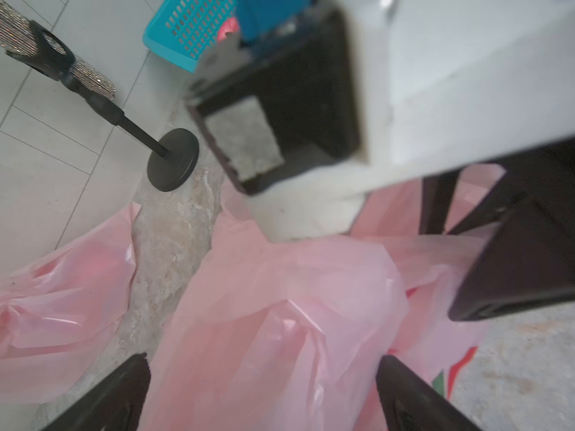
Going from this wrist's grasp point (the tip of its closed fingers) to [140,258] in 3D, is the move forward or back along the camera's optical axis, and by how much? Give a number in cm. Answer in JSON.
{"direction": "forward", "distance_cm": 28.1}

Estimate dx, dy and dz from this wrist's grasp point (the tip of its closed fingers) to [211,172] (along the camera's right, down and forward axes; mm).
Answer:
(-114, -116, 282)

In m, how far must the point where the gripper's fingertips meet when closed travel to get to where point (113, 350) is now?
0.378

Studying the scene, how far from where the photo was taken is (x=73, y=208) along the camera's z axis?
38.3cm

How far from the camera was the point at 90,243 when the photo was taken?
29.5 centimetres

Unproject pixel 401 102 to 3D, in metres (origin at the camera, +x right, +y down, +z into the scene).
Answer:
(0.018, -0.017, 0.042)

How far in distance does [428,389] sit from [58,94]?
0.521m

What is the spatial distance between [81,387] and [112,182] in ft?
1.054

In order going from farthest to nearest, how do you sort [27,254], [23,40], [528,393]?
[27,254] > [23,40] > [528,393]

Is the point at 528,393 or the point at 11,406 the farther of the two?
the point at 11,406

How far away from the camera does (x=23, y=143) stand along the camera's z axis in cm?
31.8

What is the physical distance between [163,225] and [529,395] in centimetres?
44.0

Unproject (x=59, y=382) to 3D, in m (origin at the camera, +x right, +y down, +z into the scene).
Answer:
(-0.330, 0.226, 0.310)

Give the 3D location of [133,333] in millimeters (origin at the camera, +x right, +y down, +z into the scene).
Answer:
(-230, 164, 332)

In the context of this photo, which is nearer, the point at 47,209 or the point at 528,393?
the point at 528,393

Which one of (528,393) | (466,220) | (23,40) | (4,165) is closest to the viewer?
(466,220)

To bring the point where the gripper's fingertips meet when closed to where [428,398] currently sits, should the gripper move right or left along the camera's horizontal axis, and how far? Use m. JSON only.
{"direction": "right", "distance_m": 0.048}

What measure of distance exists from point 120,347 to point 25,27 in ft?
1.247

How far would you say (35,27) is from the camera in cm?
23.4

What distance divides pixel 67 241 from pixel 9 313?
0.192 m

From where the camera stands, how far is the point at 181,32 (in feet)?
1.355

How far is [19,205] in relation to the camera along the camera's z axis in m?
0.325

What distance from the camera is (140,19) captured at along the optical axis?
0.412m

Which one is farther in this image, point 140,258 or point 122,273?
point 140,258

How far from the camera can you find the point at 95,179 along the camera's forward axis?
40.2 centimetres

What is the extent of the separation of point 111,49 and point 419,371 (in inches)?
22.11

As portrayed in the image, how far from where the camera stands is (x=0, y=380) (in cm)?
23.6
